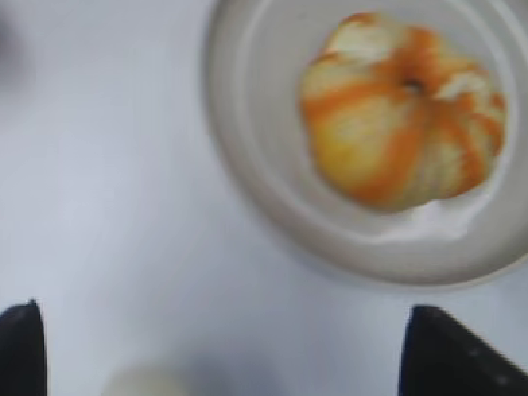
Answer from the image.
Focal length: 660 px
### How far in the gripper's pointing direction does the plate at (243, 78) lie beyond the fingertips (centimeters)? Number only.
24.4

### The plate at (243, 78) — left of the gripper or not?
nope

